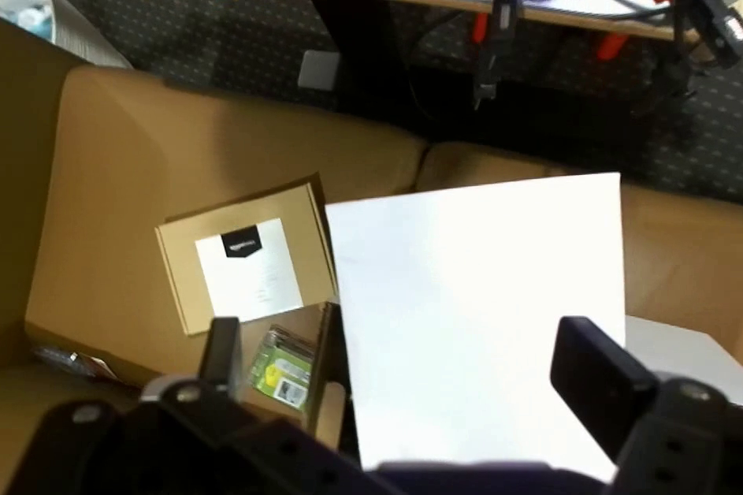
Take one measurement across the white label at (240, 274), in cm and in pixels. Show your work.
True size ~ 13.1 cm
Edge pixels: (207, 284), (292, 261)
Size in pixels = sqrt((292 - 207)**2 + (284 - 261)**2) = 88 px
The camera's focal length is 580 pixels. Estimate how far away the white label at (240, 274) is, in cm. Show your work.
Distance from the camera = focal length * true size / size in pixels = 580 * 13.1 / 88 = 86.3 cm
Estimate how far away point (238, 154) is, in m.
0.841
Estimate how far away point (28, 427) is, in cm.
81.3
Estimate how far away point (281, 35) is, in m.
1.259
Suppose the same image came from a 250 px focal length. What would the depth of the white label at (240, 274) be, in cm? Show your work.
Distance from the camera = focal length * true size / size in pixels = 250 * 13.1 / 88 = 37.2 cm
